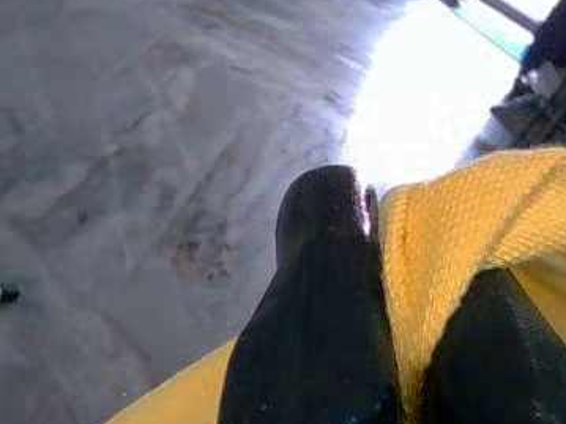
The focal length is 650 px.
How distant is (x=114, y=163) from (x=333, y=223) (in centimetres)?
121.6

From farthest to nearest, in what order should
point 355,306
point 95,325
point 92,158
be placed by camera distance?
point 92,158, point 95,325, point 355,306

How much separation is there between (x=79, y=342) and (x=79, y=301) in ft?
0.231

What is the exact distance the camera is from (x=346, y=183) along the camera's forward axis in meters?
0.078

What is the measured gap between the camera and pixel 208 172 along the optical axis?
1333mm

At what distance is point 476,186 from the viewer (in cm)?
7.1

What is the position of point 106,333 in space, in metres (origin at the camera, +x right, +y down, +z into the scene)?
(-0.263, 0.180, 0.983)

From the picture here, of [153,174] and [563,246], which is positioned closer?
[563,246]

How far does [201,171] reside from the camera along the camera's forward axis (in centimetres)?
132.7

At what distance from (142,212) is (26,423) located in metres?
0.426

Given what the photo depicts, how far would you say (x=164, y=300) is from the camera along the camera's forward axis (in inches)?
41.98

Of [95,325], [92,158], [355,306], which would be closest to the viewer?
[355,306]

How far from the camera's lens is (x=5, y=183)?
1.096m

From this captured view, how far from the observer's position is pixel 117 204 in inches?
46.00

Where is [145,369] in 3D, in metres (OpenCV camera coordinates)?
(-0.201, 0.232, 0.970)

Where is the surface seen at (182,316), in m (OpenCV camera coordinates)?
(-0.163, 0.168, 1.059)

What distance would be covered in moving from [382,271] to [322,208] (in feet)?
0.035

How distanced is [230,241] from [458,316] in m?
1.162

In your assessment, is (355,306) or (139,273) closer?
(355,306)

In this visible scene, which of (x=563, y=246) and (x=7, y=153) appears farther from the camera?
(x=7, y=153)

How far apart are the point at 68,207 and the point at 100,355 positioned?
28.8 centimetres

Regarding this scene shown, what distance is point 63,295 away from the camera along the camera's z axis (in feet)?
3.270

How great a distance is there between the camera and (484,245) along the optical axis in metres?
0.068
